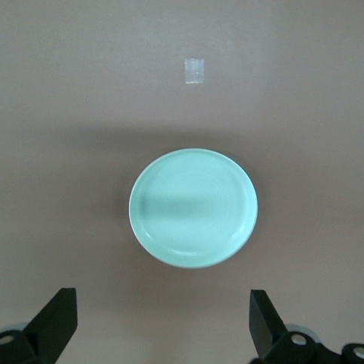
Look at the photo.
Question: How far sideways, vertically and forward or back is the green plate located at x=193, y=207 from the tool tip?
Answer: 2.6 centimeters to the right, 0.5 centimeters up, 27.4 centimeters forward

